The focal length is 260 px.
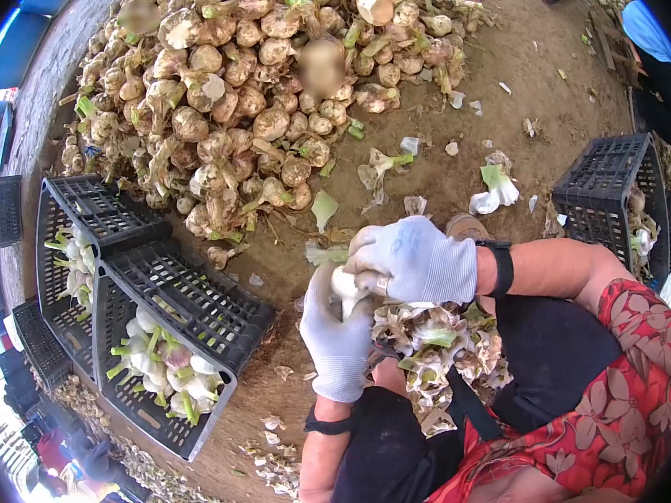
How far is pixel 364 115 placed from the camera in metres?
0.423

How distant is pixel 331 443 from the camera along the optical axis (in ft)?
0.809

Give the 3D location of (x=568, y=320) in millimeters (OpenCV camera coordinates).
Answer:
(228, 69, 168)

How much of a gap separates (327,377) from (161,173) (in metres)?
0.344

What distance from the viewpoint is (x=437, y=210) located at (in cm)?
45.7

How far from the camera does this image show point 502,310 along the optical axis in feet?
1.011

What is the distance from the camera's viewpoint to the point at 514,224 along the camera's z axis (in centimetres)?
45.2

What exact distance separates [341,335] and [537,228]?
0.508 meters

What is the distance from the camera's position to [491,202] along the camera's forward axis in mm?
428

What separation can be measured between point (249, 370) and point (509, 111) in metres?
0.831

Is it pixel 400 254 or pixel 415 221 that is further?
pixel 415 221

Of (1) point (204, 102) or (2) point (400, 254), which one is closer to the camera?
(2) point (400, 254)

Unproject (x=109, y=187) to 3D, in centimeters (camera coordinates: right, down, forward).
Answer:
(-54.0, -15.0, 42.7)

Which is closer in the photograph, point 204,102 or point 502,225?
point 204,102

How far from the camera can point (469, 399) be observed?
32.5 centimetres

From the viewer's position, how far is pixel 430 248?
0.728ft

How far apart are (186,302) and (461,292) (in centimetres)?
38.6

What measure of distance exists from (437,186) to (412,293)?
0.962 ft

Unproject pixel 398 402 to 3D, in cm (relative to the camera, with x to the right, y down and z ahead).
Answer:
(9.4, 22.3, 32.7)

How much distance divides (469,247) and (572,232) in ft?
1.554

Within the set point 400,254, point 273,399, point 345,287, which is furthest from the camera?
point 273,399

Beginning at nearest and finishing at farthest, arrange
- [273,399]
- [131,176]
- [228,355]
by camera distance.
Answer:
1. [228,355]
2. [131,176]
3. [273,399]

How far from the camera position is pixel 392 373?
1.411 feet
